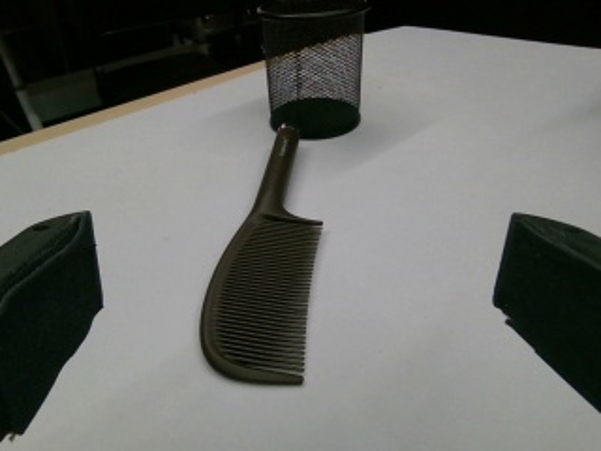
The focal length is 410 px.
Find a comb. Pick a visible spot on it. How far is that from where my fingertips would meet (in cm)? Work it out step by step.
Where the fingertips would meet: pixel (305, 232), depth ~ 11.2 cm
Comb: pixel (252, 324), depth ~ 19.0 cm
Ahead = object depth - fingertip depth = 19.0 - 11.2 = 7.8 cm
Right of the fingertips ~ -1.7 cm
Down from the fingertips ~ 4.4 cm
Distance = sqrt(ahead**2 + right**2 + down**2) = sqrt(7.8**2 + (-1.7)**2 + 4.4**2) = 9.1 cm
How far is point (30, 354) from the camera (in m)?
0.068
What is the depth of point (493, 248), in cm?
22.5
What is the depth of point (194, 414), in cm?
16.1
